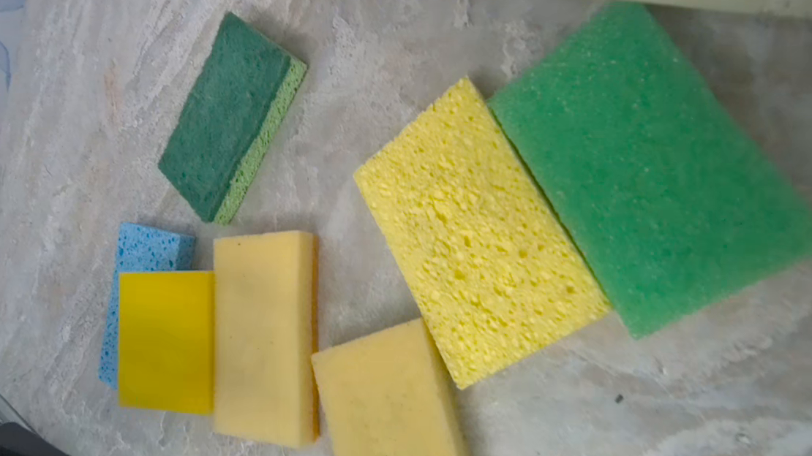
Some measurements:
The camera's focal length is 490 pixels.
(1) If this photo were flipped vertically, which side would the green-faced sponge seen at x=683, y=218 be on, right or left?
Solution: Right.
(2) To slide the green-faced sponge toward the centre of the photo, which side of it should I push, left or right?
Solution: Right.
